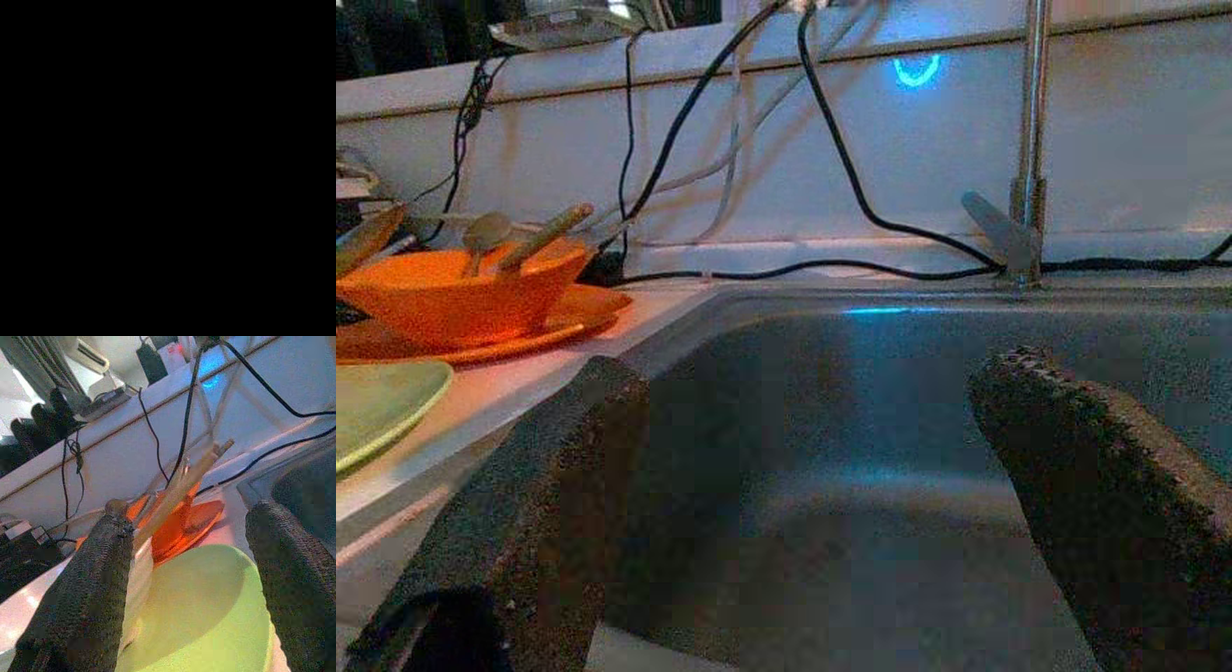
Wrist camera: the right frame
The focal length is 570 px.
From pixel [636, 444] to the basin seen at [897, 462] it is 0.39 m.
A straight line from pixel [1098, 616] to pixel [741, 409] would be 0.36 m long.
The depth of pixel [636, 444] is 0.09 m.
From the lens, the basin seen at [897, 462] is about 0.45 m away.
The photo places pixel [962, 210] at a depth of 0.49 m.
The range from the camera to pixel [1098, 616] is 0.07 m.
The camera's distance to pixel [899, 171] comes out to 0.49 m.
